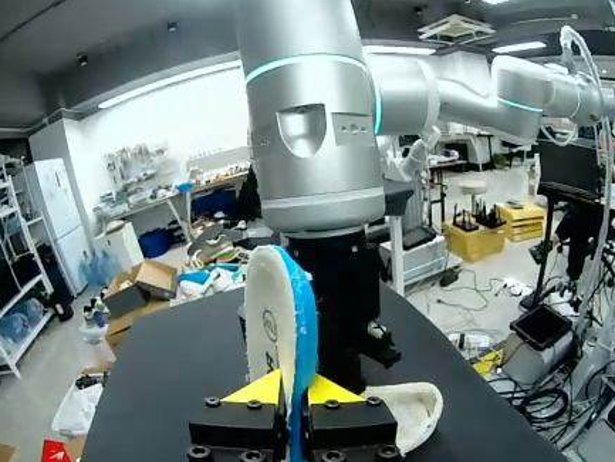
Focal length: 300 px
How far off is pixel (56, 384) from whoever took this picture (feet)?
5 ft
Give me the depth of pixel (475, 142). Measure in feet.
17 ft
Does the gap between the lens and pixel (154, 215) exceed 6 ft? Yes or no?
yes
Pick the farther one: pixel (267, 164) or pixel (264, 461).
pixel (267, 164)
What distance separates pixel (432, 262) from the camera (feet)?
6 ft
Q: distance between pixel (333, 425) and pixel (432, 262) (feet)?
7 ft
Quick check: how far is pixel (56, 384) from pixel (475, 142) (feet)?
24 ft
